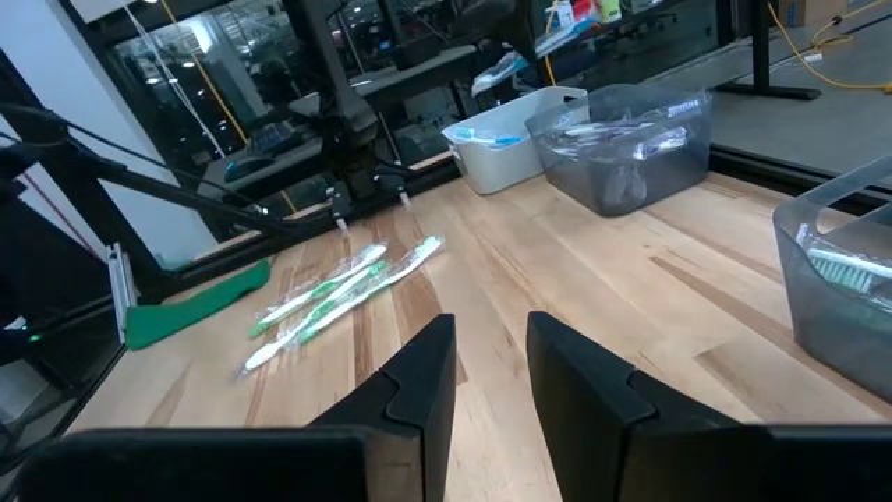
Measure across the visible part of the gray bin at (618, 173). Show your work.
Actual span ≈ 20.0 cm
Edges: (547, 178), (710, 112)
Span in the image = √((710 - 547)² + (178 - 112)²) = 176 px
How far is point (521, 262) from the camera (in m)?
0.447
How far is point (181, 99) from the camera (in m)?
3.246
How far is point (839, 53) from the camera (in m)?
3.082
